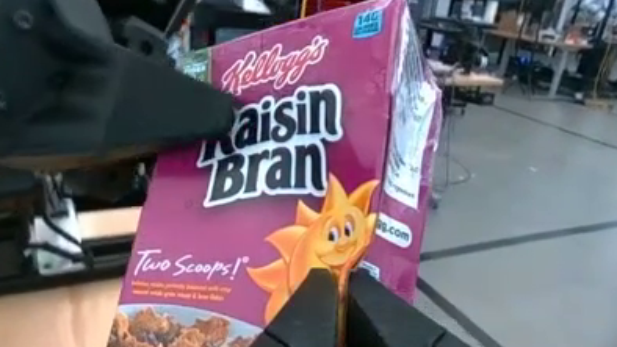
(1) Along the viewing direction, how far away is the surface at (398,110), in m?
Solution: 0.11 m.
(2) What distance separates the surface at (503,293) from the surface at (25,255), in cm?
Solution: 214 cm.
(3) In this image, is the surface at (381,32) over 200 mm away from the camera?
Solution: No.
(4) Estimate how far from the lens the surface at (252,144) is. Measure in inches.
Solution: 5 in.
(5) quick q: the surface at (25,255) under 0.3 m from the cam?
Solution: No.
